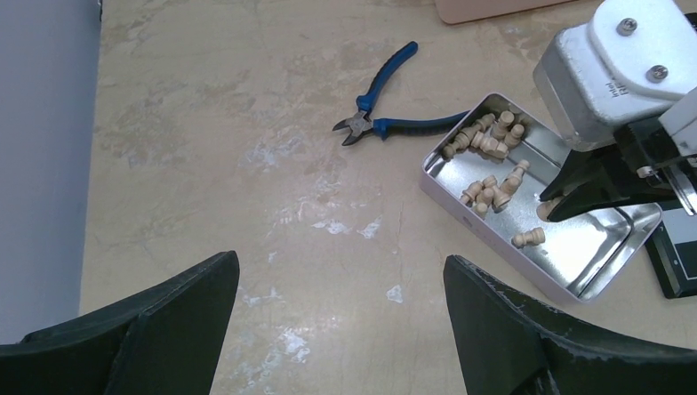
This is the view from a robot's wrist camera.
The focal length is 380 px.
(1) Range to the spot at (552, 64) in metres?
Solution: 0.142
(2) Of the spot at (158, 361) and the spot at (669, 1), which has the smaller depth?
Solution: spot at (158, 361)
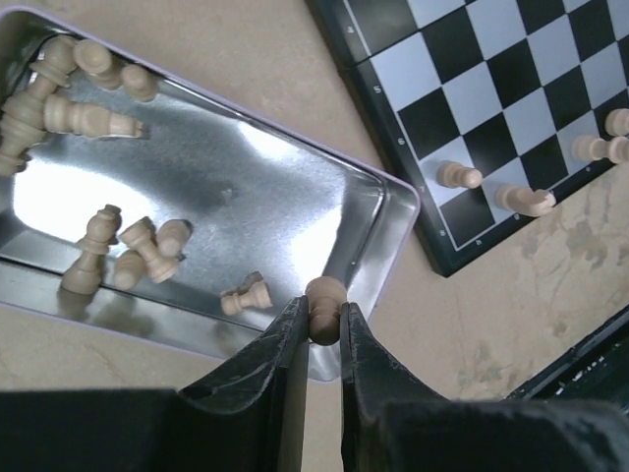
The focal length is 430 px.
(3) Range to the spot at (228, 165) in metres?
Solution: 0.237
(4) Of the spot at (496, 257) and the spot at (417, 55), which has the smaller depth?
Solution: spot at (417, 55)
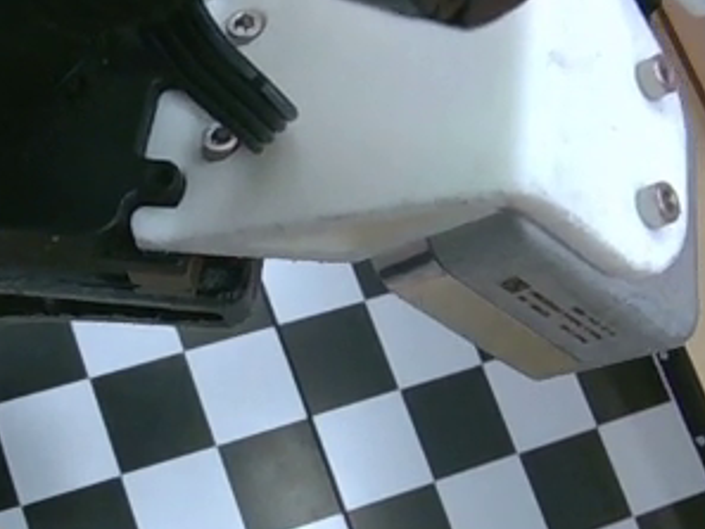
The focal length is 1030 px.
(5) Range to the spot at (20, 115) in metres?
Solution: 0.139
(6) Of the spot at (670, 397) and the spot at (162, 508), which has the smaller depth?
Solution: spot at (162, 508)
